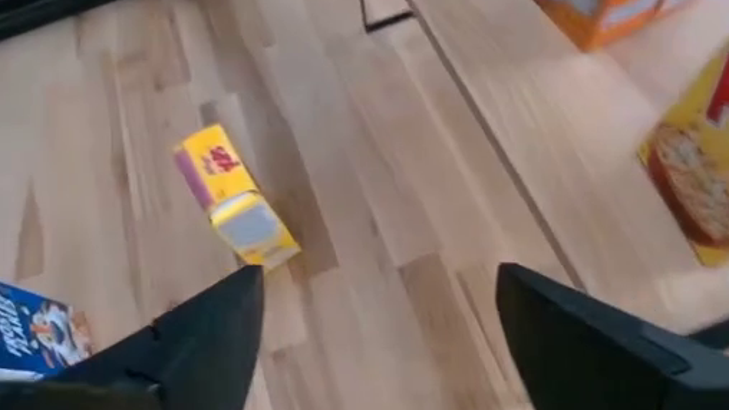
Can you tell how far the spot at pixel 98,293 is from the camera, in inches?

Maybe 16.5in.

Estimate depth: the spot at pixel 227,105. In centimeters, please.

Roughly 50.0cm.

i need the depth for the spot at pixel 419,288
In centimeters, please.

The camera is 39.3cm from the spot at pixel 419,288.

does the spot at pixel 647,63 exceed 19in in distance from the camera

No.

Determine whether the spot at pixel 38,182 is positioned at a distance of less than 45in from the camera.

Yes.

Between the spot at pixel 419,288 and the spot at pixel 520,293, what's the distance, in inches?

About 12.0in apart.

